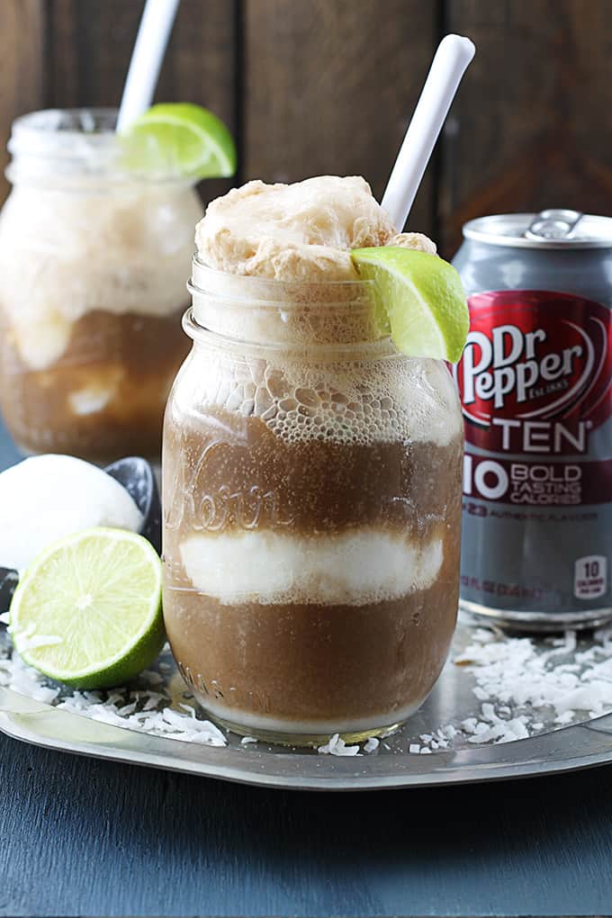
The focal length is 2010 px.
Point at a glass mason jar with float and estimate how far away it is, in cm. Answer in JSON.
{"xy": [307, 510], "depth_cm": 53.3}
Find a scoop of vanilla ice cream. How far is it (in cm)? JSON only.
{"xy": [296, 229], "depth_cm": 53.4}
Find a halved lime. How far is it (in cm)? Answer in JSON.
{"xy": [90, 609], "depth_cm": 57.7}
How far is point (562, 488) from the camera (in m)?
0.62
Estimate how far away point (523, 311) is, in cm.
60.9
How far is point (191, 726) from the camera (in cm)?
56.4
